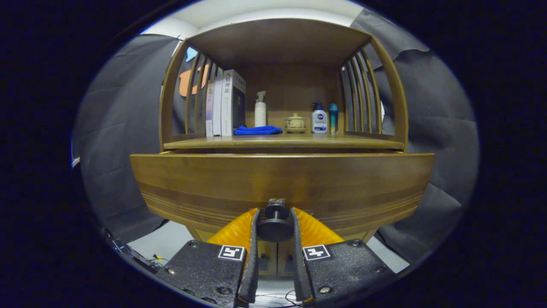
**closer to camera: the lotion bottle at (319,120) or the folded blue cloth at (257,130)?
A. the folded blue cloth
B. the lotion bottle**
A. the folded blue cloth

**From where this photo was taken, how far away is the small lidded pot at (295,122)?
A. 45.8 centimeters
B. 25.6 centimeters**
A. 45.8 centimeters

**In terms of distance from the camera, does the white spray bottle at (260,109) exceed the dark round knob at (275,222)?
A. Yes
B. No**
A. Yes

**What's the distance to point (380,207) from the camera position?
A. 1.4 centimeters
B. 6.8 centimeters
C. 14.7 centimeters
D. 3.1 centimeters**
C. 14.7 centimeters

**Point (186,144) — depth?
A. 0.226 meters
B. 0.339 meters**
A. 0.226 meters

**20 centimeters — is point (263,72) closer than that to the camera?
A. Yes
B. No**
B. No

